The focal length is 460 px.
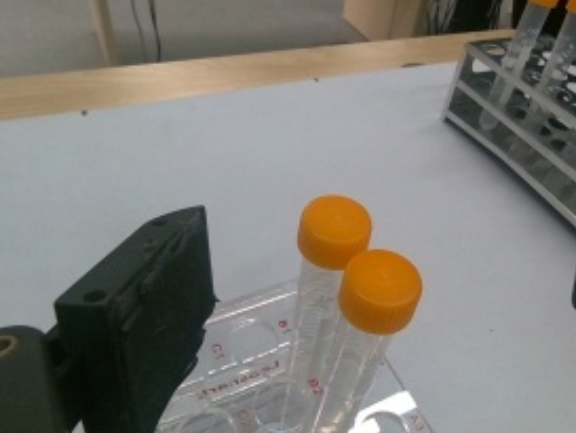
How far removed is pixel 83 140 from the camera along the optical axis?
1.122ft

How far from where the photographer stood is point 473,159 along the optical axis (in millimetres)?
363

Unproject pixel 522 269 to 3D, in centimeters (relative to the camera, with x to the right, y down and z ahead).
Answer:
(15.3, 3.4, 28.1)

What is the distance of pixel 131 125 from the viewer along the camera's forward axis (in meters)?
0.360

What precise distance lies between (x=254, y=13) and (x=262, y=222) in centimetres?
219.8

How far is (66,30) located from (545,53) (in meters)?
2.084

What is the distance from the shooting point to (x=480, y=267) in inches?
11.03

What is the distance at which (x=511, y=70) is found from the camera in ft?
1.071

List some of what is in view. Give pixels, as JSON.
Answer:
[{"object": "clear plastic rack", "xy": [247, 383]}]

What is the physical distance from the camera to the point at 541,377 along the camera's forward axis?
0.744 ft

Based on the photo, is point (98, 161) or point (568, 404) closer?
point (568, 404)

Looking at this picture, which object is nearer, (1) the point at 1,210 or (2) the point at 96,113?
(1) the point at 1,210

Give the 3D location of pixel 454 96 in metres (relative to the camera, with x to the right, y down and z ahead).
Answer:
(0.144, -0.104, 0.381)

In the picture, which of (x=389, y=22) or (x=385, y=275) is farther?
(x=389, y=22)

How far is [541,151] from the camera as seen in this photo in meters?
0.311

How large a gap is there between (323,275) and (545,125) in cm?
28.1

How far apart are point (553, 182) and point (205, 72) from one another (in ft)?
1.104

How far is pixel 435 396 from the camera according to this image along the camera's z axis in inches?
8.57
